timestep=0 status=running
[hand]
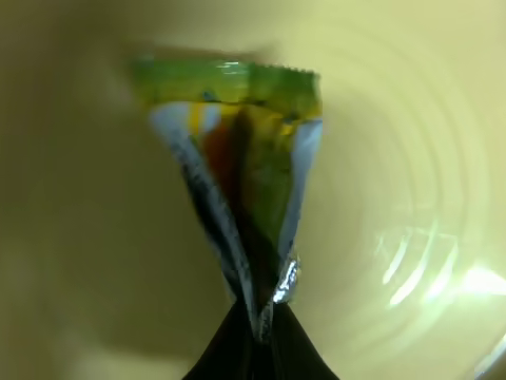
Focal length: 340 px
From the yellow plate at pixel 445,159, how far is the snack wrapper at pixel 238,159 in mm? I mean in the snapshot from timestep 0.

56

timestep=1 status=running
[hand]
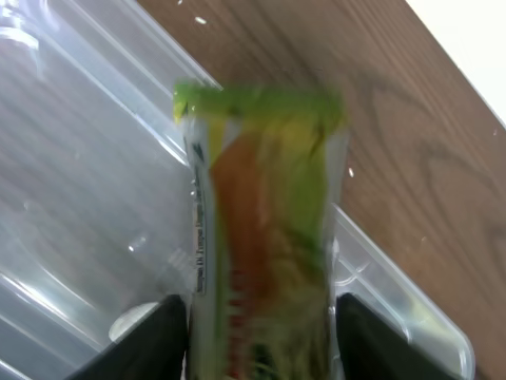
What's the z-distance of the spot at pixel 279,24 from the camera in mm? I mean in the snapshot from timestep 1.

264

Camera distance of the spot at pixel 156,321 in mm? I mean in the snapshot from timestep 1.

76

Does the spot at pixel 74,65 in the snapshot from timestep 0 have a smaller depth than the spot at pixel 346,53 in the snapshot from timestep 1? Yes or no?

yes

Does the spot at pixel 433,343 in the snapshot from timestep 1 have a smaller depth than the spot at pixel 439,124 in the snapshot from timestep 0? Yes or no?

no

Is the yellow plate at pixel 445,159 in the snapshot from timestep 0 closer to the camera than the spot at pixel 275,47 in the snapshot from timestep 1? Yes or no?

yes

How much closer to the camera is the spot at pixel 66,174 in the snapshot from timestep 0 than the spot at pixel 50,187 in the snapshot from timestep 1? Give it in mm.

105

